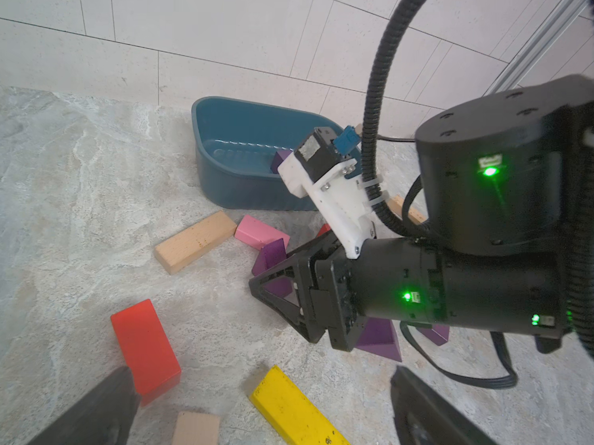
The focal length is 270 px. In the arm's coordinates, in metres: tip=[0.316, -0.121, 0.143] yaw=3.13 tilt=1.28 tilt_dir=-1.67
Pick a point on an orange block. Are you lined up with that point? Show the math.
Orange block: pixel (143, 341)
Going straight down, the gripper lands at: (216, 434)
Gap right in the image ≈ -0.062 m
Gap up in the image ≈ 0.049 m
Image right, in the arm's axes = (cos(yaw), sin(yaw)) = (cos(3.13), sin(3.13)) = (-1.000, 0.012)
Image up, in the arm's axes = (-sin(yaw), cos(yaw)) = (-0.012, -1.000)
Move = gap right × image right + gap up × image up = -0.062 × (-1.000, 0.012) + 0.049 × (-0.012, -1.000) = (0.061, -0.050) m
New position = tip + move = (0.316, -0.121) + (0.061, -0.050) = (0.377, -0.171) m
Distance to move = √(0.061² + (-0.050)²) = 0.079 m
Lined up (within 0.02 m)? 0.079 ≥ 0.02, so no
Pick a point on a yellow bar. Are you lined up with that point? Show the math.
Yellow bar: pixel (302, 425)
Going straight down, the gripper lands at: (216, 434)
Gap right in the image ≈ 0.064 m
Gap up in the image ≈ 0.008 m
Image right, in the arm's axes = (cos(yaw), sin(yaw)) = (cos(3.13), sin(3.13)) = (-1.000, 0.012)
Image up, in the arm's axes = (-sin(yaw), cos(yaw)) = (-0.012, -1.000)
Move = gap right × image right + gap up × image up = 0.064 × (-1.000, 0.012) + 0.008 × (-0.012, -1.000) = (-0.064, -0.007) m
New position = tip + move = (0.316, -0.121) + (-0.064, -0.007) = (0.252, -0.128) m
Distance to move = √((-0.064)² + (-0.007)²) = 0.064 m
Lined up (within 0.02 m)? 0.064 ≥ 0.02, so no
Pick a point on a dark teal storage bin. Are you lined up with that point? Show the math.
Dark teal storage bin: pixel (241, 129)
Going straight down, the gripper lands at: (216, 434)
Gap right in the image ≈ -0.010 m, after correcting for the viewing angle (in raw pixels, the point is right of the landing spot)
Gap up in the image ≈ 0.370 m
Image right, in the arm's axes = (cos(yaw), sin(yaw)) = (cos(3.13), sin(3.13)) = (-1.000, 0.012)
Image up, in the arm's axes = (-sin(yaw), cos(yaw)) = (-0.012, -1.000)
Move = gap right × image right + gap up × image up = -0.010 × (-1.000, 0.012) + 0.370 × (-0.012, -1.000) = (0.006, -0.370) m
New position = tip + move = (0.316, -0.121) + (0.006, -0.370) = (0.322, -0.491) m
Distance to move = √(0.006² + (-0.370)²) = 0.370 m
Lined up (within 0.02 m)? 0.370 ≥ 0.02, so no
